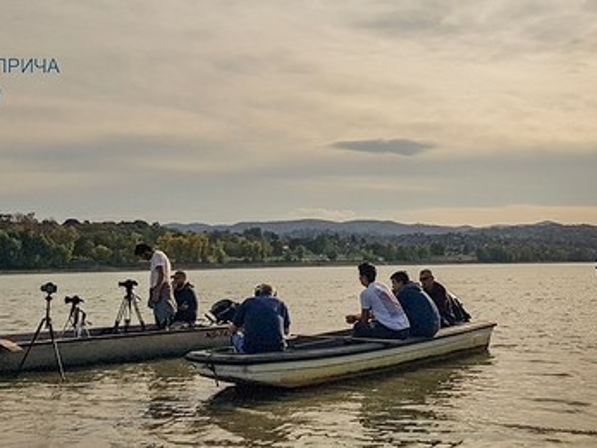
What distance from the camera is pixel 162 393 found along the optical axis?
59.5 ft

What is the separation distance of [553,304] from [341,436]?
41466mm

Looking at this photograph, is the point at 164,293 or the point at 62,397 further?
the point at 164,293

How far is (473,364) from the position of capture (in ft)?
71.1

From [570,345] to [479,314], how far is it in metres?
18.5

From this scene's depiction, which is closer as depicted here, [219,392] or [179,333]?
[219,392]

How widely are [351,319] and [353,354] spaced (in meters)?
1.81

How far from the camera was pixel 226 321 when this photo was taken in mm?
23494

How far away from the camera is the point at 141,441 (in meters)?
13.6

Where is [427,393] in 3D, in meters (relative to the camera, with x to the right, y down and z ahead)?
(2.59, 3.41, 17.39)

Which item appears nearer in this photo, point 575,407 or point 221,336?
point 575,407

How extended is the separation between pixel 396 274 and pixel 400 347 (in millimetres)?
1713

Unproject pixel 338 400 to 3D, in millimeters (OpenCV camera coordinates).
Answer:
(759, 3366, 16633)

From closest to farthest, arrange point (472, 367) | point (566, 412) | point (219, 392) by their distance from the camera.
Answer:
point (566, 412) → point (219, 392) → point (472, 367)

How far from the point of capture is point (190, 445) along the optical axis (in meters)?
13.2

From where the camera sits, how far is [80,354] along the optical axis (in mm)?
21360

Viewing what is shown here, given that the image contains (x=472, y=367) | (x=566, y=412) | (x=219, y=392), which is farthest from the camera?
(x=472, y=367)

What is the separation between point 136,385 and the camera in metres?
19.3

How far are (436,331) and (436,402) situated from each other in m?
4.04

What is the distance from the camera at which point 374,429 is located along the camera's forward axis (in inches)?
552

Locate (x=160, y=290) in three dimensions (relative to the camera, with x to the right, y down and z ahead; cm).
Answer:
(-345, 167, 2233)

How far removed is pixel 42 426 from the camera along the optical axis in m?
15.0

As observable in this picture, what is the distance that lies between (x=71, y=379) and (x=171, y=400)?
3.81 meters
